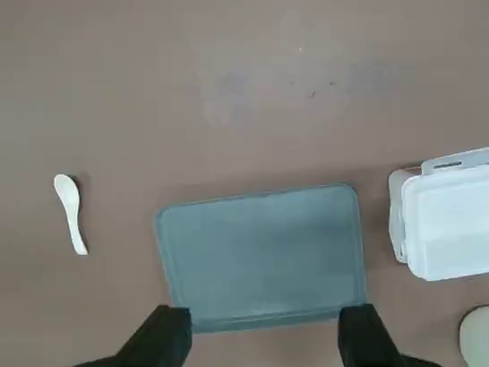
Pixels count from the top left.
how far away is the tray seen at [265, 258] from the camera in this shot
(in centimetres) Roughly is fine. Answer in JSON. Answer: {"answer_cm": 61}
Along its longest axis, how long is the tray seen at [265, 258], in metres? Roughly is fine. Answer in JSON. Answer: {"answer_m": 0.35}
